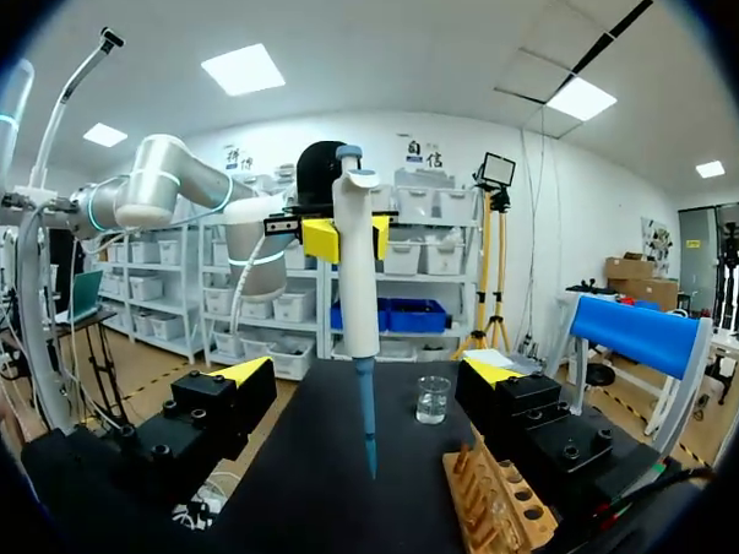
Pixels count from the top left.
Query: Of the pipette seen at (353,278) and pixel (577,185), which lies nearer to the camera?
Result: the pipette seen at (353,278)
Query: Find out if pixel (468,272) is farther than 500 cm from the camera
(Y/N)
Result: N
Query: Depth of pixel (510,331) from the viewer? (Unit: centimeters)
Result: 237.6 cm
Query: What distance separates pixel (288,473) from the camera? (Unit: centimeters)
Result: 29.2 cm
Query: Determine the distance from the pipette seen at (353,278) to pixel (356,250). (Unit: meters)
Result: 0.018 m
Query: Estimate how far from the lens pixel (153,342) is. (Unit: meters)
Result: 2.067 m
